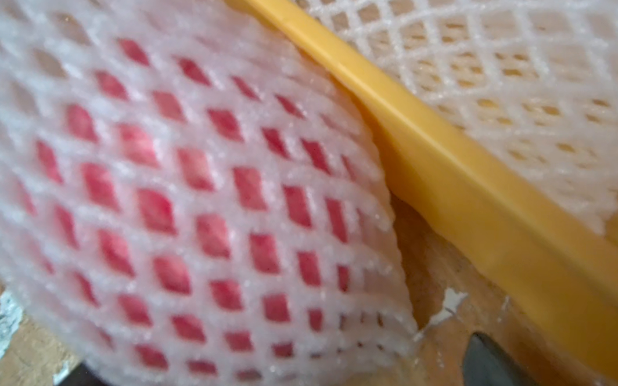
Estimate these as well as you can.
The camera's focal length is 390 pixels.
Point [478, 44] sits 9 centimetres from the camera.
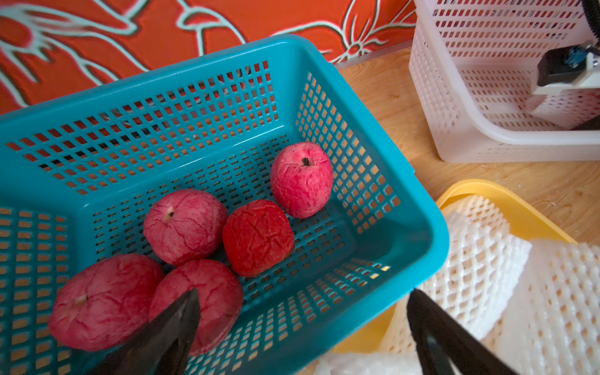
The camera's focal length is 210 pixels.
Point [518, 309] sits 15 centimetres from the camera.
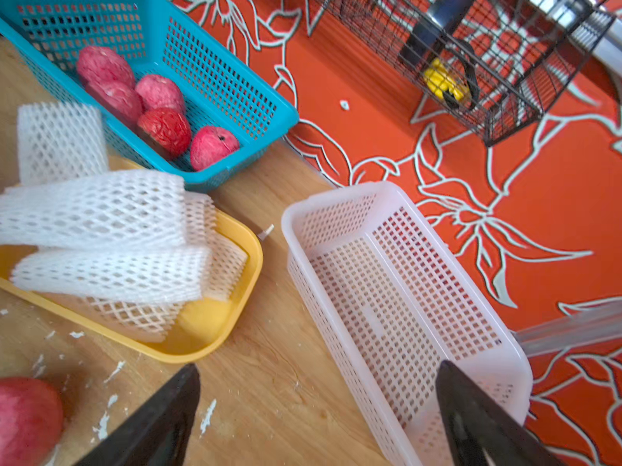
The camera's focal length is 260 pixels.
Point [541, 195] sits 40 centimetres from the camera.
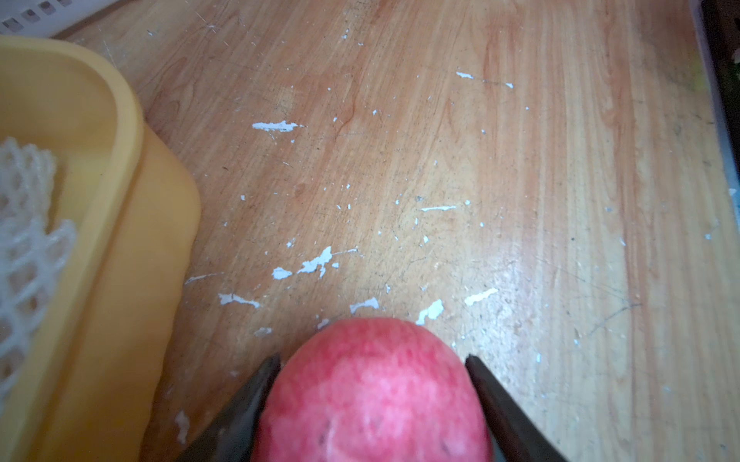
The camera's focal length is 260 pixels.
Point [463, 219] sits 15 centimetres from the camera.
